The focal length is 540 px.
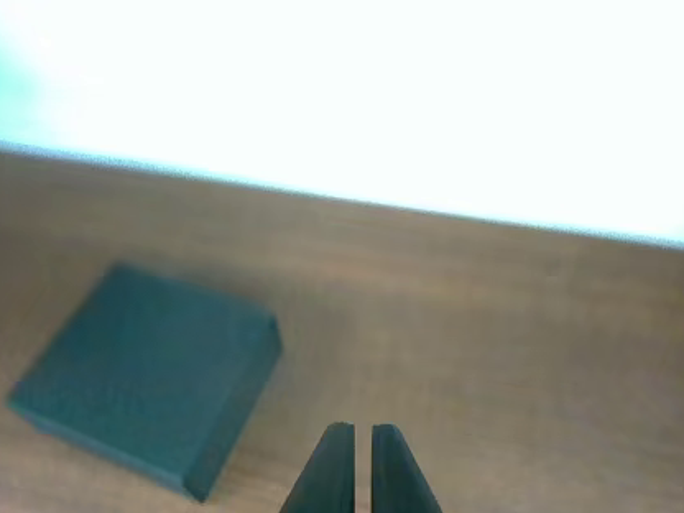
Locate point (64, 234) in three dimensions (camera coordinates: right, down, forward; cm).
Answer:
(-39.2, -3.2, 76.8)

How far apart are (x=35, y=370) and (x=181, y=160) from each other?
373mm

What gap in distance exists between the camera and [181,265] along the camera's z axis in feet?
2.38

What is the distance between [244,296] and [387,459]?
0.63m

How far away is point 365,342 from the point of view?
0.64m

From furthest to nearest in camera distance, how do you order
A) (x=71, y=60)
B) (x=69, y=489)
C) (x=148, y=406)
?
(x=71, y=60)
(x=69, y=489)
(x=148, y=406)

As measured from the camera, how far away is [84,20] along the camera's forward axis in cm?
64.7

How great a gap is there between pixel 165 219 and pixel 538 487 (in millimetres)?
590

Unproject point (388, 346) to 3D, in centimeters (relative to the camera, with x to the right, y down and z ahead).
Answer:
(5.7, 10.7, 63.7)

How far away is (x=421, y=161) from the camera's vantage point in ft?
2.27

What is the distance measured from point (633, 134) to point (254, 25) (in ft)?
1.45

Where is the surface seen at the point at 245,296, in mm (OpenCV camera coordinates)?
(-122, 51, 688)

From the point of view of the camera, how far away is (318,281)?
0.70 metres

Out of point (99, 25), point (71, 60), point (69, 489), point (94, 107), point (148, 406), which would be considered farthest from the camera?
point (94, 107)

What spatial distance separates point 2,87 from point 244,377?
1.895ft

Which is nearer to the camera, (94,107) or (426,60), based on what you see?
(426,60)

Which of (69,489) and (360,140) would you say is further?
(360,140)

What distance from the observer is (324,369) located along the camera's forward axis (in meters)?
0.62

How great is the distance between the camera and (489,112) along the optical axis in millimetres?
608

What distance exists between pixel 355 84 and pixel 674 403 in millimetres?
510

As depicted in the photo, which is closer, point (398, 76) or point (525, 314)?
point (398, 76)

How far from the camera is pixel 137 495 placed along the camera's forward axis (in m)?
0.55

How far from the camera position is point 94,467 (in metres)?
0.57
